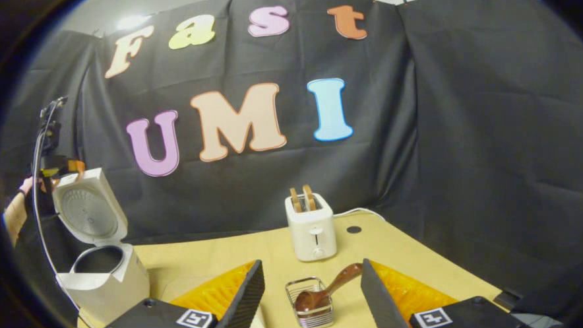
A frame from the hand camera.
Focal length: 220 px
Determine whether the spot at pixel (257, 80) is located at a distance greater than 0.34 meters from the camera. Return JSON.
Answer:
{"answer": true}
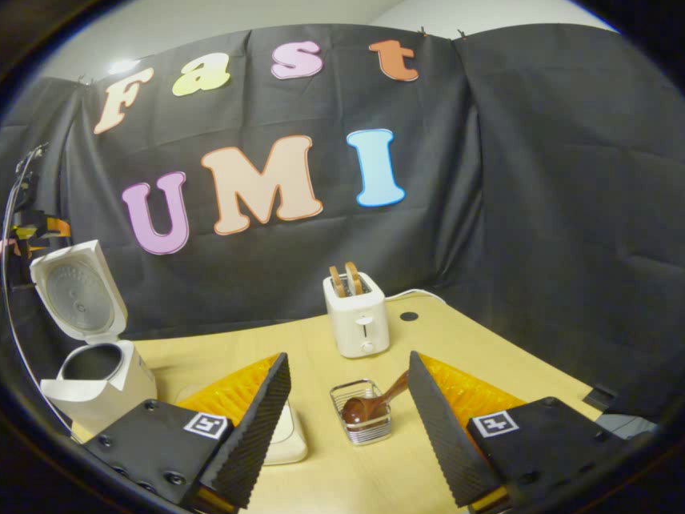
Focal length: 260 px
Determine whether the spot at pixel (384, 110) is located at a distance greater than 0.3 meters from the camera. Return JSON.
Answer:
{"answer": true}
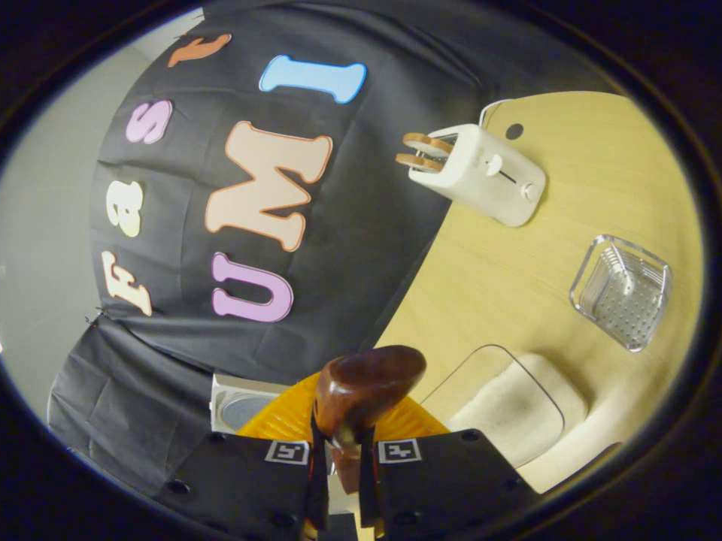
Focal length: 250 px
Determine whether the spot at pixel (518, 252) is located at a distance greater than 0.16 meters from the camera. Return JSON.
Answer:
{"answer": true}
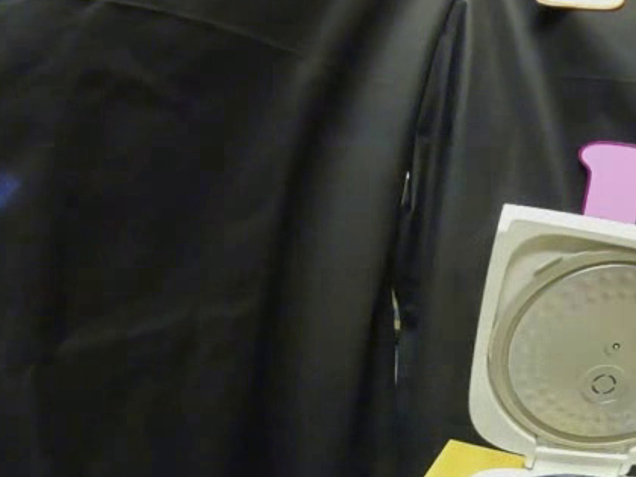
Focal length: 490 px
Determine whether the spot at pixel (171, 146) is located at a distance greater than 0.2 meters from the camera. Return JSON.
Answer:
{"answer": true}
